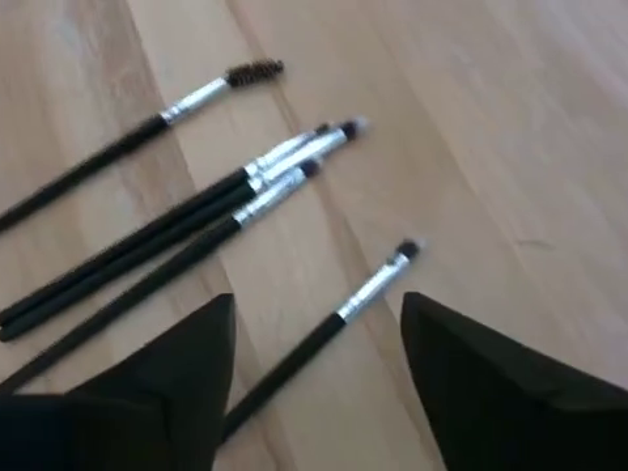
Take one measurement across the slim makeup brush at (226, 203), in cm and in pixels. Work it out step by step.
Physical size ≈ 15.4 cm
Edge pixels: (1, 339), (364, 121)
Size in the image = sqrt((364 - 1)^2 + (339 - 121)^2) = 423 px
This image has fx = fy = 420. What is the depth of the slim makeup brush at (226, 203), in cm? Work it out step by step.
Depth = focal length * physical size / size in the image = 420 * 15.4 / 423 = 15.3 cm
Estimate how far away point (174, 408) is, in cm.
6.1
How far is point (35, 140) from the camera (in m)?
0.176
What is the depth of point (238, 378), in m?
0.138
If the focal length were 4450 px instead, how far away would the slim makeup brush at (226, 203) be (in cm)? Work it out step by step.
Depth = focal length * physical size / size in the image = 4450 * 15.4 / 423 = 162.0 cm
